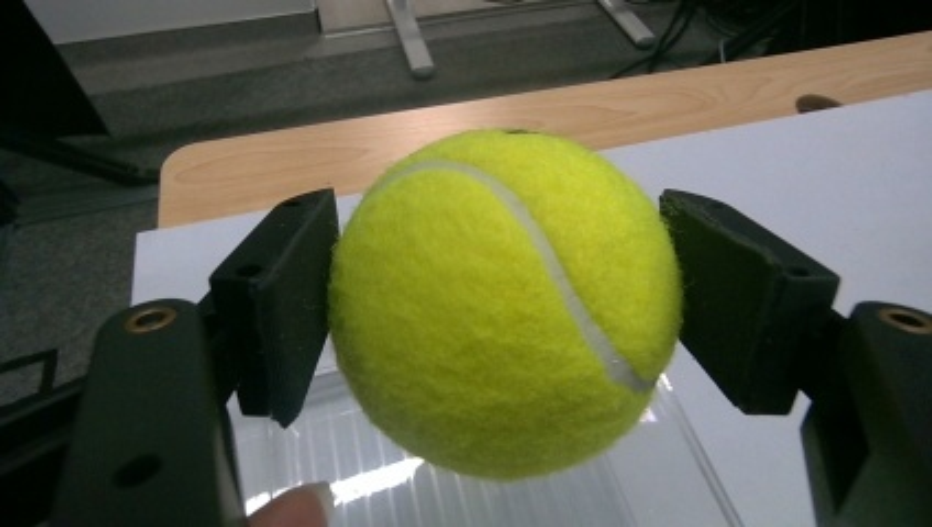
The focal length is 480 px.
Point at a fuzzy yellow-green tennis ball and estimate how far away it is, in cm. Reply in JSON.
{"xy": [506, 301], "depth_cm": 7.6}
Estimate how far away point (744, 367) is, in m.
0.084
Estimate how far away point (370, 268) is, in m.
0.088
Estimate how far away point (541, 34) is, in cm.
164.3
